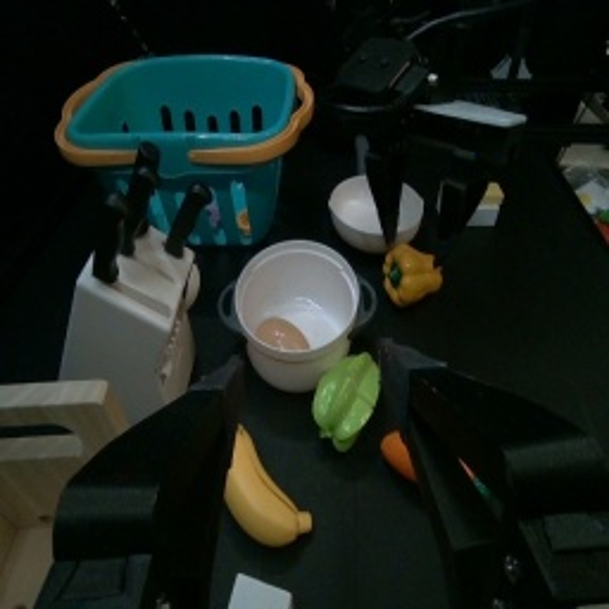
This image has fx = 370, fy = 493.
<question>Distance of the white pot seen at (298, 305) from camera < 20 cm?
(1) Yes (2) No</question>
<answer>(2)</answer>
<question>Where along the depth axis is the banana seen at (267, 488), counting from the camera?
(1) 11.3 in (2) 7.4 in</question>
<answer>(1)</answer>
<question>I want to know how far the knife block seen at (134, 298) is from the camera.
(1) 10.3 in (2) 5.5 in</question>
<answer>(1)</answer>
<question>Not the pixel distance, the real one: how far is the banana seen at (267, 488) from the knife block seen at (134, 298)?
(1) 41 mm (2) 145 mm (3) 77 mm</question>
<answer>(2)</answer>
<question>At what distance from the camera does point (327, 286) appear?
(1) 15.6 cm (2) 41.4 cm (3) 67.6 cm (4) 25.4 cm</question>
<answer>(2)</answer>
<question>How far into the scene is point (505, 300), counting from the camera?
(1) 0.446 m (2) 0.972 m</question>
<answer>(1)</answer>
